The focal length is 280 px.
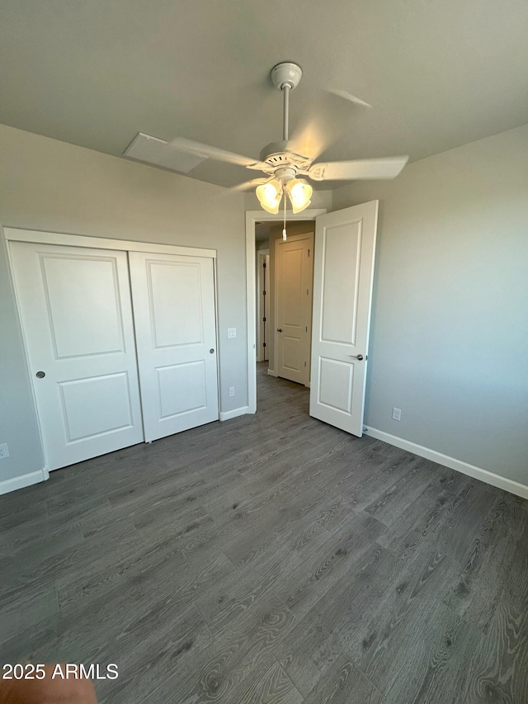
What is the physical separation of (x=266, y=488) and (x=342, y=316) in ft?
5.83

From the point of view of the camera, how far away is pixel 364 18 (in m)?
1.16

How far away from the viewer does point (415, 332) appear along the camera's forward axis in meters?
2.52

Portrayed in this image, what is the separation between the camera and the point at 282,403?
387 centimetres

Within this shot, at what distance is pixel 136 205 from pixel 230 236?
0.97 meters

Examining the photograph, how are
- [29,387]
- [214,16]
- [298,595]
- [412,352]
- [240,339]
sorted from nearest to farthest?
[214,16] → [298,595] → [29,387] → [412,352] → [240,339]

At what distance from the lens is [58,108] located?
169cm

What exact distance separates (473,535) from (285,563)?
1210 mm

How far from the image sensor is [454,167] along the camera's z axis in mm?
2164

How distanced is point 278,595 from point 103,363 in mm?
2198

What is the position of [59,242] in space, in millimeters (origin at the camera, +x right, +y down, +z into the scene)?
(-1575, -846, 2137)

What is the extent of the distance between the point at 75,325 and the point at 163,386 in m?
0.97

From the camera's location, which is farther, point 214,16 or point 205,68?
point 205,68

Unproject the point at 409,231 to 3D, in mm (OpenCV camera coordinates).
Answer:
(1298, -1074, 2469)

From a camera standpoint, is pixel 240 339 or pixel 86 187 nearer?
pixel 86 187

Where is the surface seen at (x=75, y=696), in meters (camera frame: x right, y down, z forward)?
(-0.45, 0.83, 0.67)

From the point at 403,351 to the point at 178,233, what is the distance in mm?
2446

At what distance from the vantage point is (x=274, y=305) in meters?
5.03

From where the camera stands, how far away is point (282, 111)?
1.71 m

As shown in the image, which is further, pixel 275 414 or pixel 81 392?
pixel 275 414

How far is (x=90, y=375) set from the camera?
8.05 ft

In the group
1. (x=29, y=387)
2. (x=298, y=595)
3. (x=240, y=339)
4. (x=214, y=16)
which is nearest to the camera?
(x=214, y=16)

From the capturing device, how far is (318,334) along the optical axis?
10.3ft
